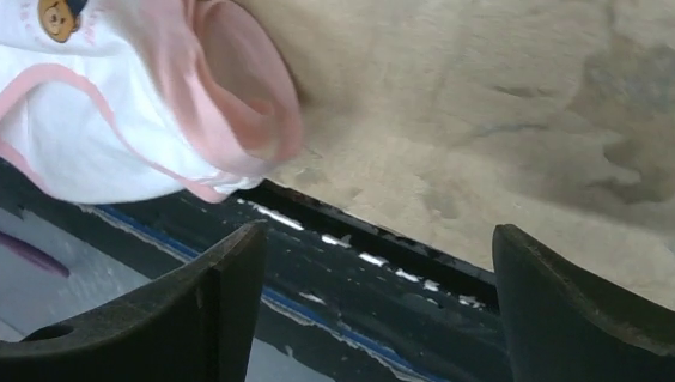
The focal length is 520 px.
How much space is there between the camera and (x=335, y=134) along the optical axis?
0.609 ft

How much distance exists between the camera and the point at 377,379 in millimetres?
264

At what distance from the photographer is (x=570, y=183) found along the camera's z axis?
0.146 m

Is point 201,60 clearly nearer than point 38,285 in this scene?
Yes

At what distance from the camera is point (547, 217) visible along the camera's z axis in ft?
0.516

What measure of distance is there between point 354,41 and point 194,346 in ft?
0.326

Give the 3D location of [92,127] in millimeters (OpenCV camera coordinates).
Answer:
(-114, -30, 254)

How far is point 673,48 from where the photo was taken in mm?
110

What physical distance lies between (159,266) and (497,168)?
0.751 ft

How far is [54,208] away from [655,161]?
1.143 feet

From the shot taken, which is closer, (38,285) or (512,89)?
(512,89)

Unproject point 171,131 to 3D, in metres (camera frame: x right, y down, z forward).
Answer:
(-0.050, -0.018, 0.163)

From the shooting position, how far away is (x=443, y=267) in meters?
0.199

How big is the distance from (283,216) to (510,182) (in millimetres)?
107

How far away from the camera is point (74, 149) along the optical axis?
273 millimetres

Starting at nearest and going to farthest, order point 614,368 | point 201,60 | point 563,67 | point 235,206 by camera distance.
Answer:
point 614,368, point 563,67, point 201,60, point 235,206

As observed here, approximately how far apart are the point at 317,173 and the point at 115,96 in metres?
0.088

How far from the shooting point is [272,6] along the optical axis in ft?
0.543

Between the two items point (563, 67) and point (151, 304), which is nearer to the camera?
point (151, 304)

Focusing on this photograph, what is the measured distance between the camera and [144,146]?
7.69 inches

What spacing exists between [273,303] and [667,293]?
183 mm

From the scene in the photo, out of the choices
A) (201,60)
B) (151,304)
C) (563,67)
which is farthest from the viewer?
(201,60)

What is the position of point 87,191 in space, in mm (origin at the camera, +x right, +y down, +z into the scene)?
(-130, 0, 283)
